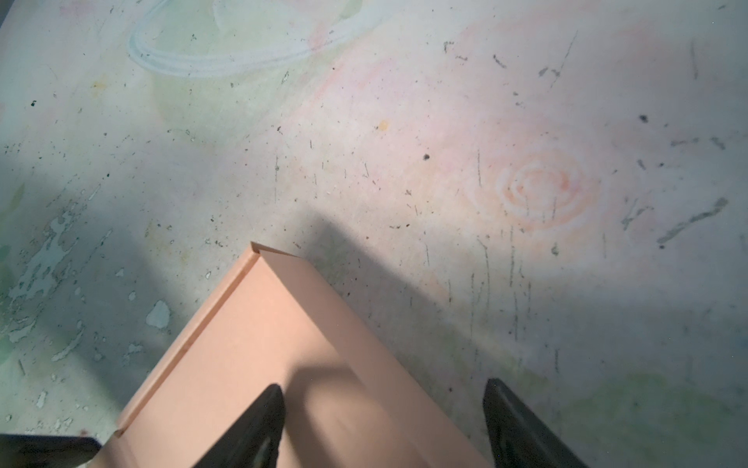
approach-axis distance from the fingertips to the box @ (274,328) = 14 millimetres
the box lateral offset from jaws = Left: 38 millimetres
